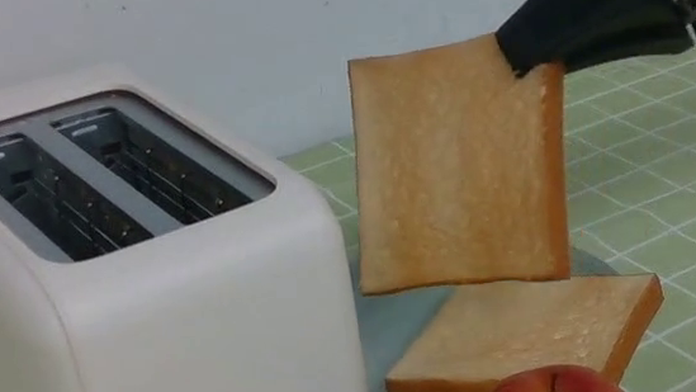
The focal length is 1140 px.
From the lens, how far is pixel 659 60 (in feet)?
3.409

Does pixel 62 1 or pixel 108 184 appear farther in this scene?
pixel 62 1

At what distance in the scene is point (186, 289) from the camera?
16.33 inches

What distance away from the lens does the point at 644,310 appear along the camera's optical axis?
0.592 m

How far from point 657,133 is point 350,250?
0.301 meters

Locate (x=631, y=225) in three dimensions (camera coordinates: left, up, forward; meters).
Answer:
(-0.190, -0.019, 0.755)

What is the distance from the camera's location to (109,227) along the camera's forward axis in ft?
1.533

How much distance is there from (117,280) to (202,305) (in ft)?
0.107

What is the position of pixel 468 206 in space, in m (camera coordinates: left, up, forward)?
(-0.054, -0.004, 0.513)

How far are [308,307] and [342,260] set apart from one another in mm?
24

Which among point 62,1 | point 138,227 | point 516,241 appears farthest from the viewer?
point 62,1

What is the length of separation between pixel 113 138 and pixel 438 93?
0.505 feet

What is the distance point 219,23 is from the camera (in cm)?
81.4

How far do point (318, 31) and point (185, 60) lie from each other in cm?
10.8

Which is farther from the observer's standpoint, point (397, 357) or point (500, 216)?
point (397, 357)

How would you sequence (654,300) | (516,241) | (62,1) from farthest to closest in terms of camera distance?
(62,1), (654,300), (516,241)

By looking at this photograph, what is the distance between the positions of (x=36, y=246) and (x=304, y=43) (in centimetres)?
46.0

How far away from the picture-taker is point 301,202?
44.7cm

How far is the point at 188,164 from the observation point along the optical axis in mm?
497

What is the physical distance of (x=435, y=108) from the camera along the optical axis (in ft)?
1.709

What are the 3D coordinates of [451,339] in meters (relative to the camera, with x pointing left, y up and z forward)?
(-0.054, -0.074, 0.590)

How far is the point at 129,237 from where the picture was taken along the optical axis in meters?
0.454

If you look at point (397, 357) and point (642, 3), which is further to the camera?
point (397, 357)
